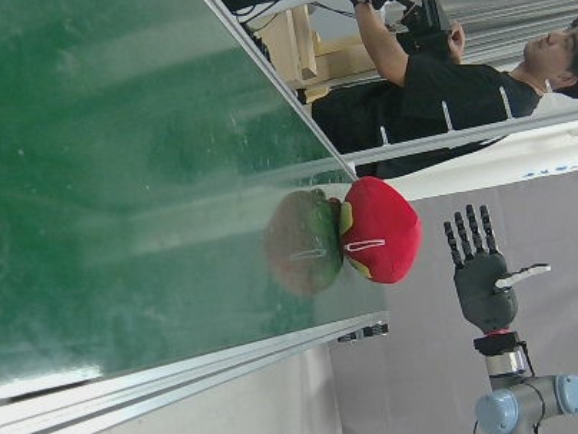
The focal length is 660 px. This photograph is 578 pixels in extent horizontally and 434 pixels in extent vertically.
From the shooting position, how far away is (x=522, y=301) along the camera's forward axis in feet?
5.50

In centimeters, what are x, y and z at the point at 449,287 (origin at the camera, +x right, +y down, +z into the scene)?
(42.1, 18.4, 172.7)

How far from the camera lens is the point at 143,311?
287 mm

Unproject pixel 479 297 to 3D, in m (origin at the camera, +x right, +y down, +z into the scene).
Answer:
(0.395, 0.166, 1.366)

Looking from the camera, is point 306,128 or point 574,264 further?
point 574,264

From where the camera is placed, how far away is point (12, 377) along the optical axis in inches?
7.66

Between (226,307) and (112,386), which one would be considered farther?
(226,307)

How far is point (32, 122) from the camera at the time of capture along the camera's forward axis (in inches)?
8.97

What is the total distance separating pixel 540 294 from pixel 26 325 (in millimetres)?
1632

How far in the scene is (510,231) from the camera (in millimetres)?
1701

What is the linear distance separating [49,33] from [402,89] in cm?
181.4

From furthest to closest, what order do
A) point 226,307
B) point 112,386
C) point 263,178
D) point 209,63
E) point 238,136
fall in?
point 263,178
point 238,136
point 209,63
point 226,307
point 112,386

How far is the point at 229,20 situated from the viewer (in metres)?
0.54

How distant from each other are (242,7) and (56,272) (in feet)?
3.67

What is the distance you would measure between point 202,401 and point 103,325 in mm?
651

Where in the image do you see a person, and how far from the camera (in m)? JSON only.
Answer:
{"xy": [448, 92], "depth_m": 1.900}

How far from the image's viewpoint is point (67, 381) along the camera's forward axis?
22.2 centimetres

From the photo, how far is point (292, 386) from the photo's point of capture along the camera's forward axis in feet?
4.32
